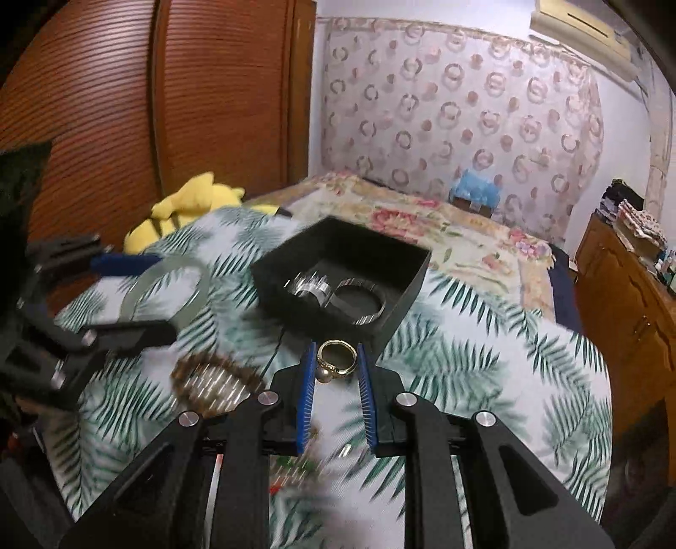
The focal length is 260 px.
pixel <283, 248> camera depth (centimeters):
25.1
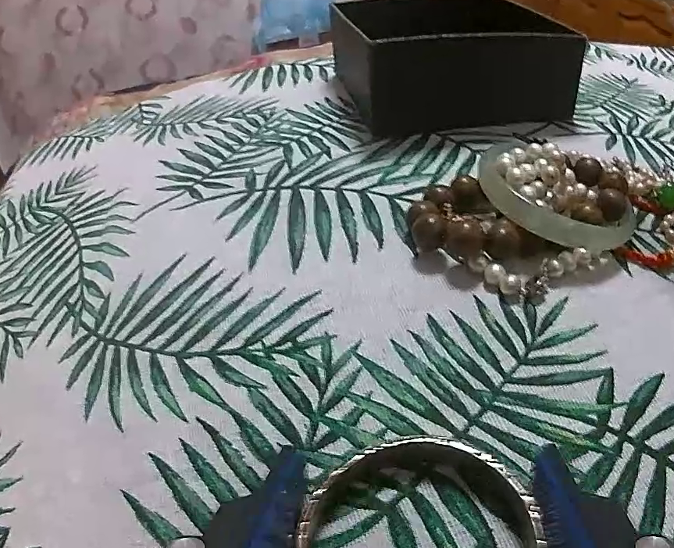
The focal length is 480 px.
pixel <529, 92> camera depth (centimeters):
24.6
